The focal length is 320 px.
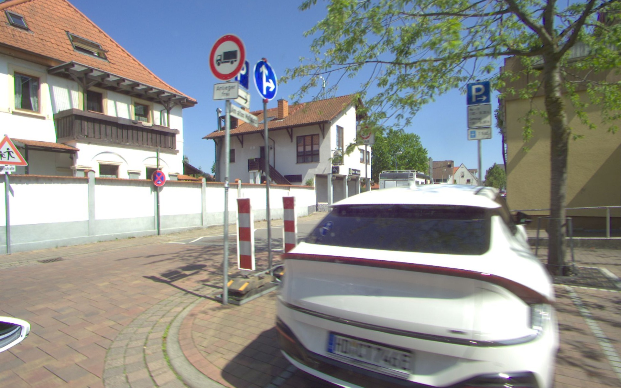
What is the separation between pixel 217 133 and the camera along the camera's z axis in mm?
30728

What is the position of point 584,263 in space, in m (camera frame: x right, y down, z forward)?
(5.40, 1.21, 6.26)

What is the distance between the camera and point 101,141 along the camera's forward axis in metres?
12.9

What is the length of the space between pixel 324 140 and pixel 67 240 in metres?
18.8

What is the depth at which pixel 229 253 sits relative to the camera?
27.1 feet

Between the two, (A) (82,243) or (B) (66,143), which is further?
(B) (66,143)

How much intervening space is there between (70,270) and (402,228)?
7.26m

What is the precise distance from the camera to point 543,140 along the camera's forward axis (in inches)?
406

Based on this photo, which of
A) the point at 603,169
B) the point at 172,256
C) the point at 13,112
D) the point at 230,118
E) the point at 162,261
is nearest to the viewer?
the point at 230,118

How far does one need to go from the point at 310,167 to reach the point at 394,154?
33995mm

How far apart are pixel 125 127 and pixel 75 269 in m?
9.12

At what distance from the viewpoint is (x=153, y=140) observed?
14908mm

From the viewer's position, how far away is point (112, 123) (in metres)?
13.3

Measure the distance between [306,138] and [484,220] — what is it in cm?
2526

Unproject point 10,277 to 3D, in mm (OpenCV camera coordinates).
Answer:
(-5728, 1415, 6049)

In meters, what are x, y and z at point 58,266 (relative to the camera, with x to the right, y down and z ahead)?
(-5.61, 1.43, 7.06)

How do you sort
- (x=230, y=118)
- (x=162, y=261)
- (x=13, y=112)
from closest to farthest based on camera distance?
(x=230, y=118), (x=162, y=261), (x=13, y=112)

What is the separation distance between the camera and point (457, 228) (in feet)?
6.76

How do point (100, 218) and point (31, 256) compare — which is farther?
point (100, 218)

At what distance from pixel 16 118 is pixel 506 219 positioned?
1592cm

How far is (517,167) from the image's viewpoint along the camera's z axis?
10721 mm

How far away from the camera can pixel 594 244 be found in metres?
7.49

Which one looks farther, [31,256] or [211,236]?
[211,236]
